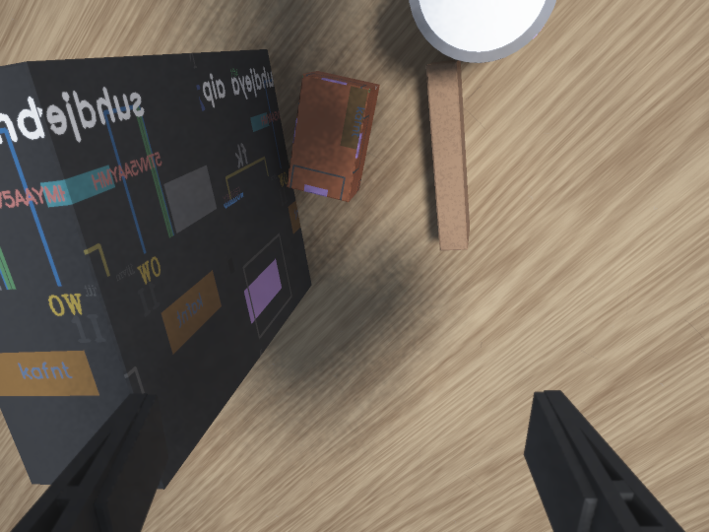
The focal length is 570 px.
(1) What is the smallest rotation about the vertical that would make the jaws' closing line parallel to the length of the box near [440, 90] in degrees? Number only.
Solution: 83
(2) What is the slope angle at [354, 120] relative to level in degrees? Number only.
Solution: 0
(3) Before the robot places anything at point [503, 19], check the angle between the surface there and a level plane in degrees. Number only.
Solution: 0
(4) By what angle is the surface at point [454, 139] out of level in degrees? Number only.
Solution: 1
